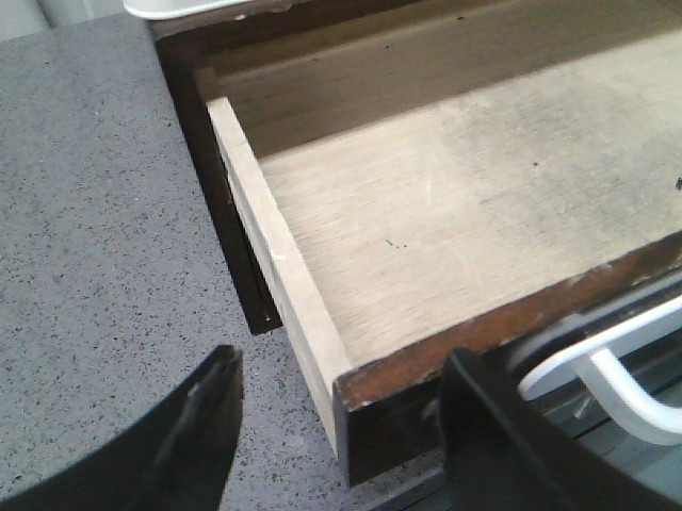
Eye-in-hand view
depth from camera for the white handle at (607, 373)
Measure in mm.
154
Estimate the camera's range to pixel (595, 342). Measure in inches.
6.0
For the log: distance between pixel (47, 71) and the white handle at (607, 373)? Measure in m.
0.604
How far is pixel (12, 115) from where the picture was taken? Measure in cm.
51.5
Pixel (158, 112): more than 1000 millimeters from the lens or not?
no
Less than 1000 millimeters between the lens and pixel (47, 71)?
yes
